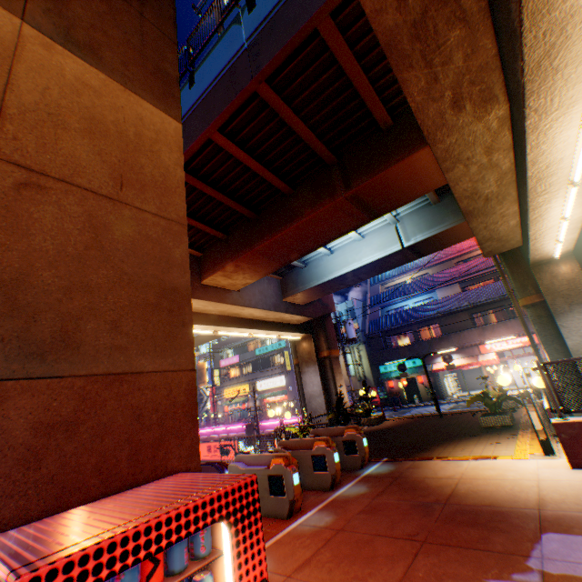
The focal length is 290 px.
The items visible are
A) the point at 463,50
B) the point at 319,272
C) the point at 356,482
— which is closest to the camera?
the point at 463,50

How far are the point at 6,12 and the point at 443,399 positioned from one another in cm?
3140

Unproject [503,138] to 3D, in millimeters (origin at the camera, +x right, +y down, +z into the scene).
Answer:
(4569, -3278, 6262)

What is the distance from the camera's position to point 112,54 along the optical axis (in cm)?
316

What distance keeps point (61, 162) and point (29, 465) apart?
2177 mm

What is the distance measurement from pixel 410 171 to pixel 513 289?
10.1 meters

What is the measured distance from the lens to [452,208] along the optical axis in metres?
11.8

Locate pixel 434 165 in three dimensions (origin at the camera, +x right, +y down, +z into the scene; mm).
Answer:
(3941, -3441, 8008)

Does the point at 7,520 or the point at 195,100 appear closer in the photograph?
the point at 7,520

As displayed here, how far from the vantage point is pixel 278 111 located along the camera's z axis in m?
7.29

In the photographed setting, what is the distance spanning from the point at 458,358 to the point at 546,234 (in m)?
19.1

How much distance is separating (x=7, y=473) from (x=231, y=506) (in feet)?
4.00

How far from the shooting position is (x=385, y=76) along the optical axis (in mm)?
7109

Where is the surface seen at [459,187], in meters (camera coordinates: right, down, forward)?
(4.47, -2.74, 7.71)

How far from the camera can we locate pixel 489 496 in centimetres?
563

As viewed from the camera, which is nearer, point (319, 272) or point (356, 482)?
point (356, 482)

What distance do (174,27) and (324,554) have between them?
8354 millimetres

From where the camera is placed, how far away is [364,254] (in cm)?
1395

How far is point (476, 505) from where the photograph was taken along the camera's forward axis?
5359 mm

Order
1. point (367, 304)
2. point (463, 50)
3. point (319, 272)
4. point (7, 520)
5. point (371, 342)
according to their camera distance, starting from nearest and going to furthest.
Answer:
1. point (7, 520)
2. point (463, 50)
3. point (319, 272)
4. point (371, 342)
5. point (367, 304)

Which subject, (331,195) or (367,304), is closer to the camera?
(331,195)

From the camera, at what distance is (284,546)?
512cm

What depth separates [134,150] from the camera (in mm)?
2945
